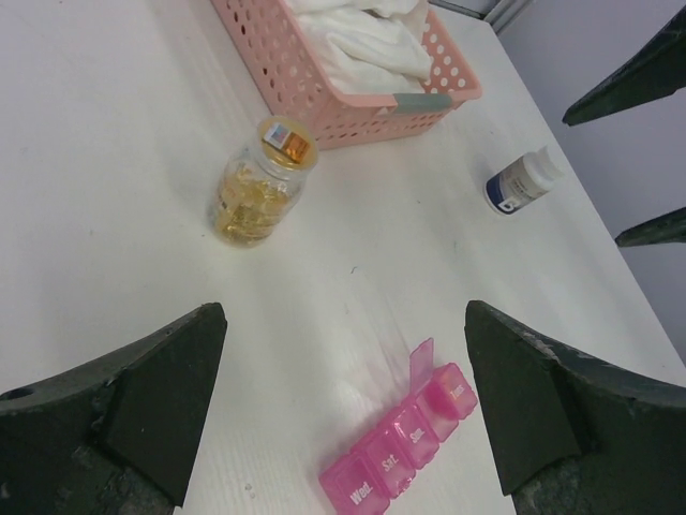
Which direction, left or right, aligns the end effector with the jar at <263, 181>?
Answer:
Left
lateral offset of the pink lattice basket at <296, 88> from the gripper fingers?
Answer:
Left by 3.9 cm
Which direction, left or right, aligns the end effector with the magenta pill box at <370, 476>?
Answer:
Right
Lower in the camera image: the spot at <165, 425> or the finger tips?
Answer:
The spot at <165, 425>
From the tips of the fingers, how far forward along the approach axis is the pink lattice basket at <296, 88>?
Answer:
23.8 cm
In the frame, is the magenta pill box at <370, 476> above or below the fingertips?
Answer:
Below
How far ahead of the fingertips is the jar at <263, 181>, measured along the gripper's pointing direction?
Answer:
11.1 cm
